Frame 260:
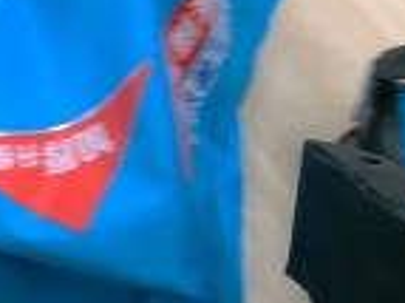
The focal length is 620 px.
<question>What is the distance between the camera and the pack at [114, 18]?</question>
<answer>10.9 cm</answer>
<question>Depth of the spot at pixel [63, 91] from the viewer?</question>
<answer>10.8 cm</answer>
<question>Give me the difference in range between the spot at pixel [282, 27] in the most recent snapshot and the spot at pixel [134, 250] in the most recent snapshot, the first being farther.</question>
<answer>10.1 cm</answer>
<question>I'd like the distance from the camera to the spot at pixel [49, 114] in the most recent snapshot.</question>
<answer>10.7 cm</answer>
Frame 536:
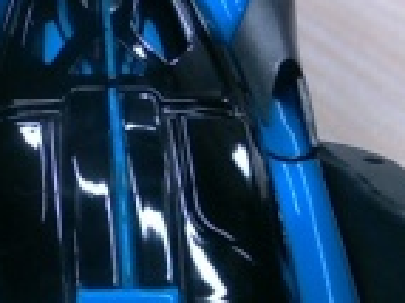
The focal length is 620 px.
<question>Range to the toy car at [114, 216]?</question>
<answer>7.3 cm</answer>
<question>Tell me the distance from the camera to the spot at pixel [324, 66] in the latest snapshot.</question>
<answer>14.7 cm</answer>
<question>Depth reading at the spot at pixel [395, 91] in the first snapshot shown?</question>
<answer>15.2 cm</answer>
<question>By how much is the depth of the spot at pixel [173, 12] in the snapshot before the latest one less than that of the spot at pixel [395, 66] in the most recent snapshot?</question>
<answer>3.1 cm</answer>
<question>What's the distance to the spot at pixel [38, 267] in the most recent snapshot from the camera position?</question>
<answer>7.1 cm</answer>
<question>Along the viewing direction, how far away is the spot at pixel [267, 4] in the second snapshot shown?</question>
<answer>9.0 cm</answer>
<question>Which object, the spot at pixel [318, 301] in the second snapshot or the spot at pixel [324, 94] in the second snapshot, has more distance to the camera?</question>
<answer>the spot at pixel [324, 94] in the second snapshot</answer>
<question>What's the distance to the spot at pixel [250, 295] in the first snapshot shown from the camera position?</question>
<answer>15.6 cm</answer>
